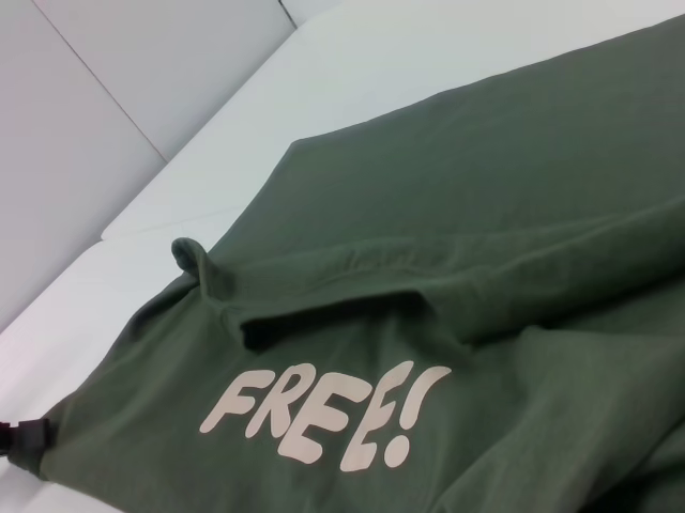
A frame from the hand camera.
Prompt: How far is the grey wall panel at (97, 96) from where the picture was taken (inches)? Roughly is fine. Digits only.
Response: 37

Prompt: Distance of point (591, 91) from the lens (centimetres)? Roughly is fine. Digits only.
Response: 43

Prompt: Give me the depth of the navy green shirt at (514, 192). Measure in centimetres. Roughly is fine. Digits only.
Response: 39

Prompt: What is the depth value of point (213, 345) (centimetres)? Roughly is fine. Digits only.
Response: 45

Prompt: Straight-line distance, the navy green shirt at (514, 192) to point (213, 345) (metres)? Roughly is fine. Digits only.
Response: 0.23

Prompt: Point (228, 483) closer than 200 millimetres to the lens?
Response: no

